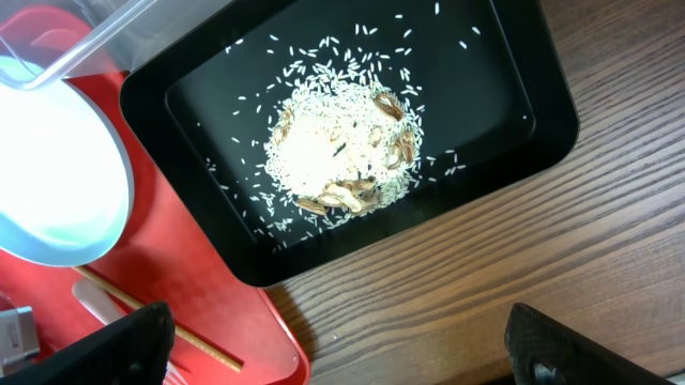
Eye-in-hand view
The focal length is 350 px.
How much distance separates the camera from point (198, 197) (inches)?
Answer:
The depth is 10.9 inches.
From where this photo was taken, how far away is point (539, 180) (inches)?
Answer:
10.6 inches, roughly.
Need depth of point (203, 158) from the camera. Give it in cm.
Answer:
It's 29.1 centimetres away.
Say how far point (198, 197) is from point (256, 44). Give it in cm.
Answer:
12.6 centimetres or so.
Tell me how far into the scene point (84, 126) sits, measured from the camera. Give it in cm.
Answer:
Around 28.9 centimetres.
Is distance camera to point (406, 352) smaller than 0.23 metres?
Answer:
no
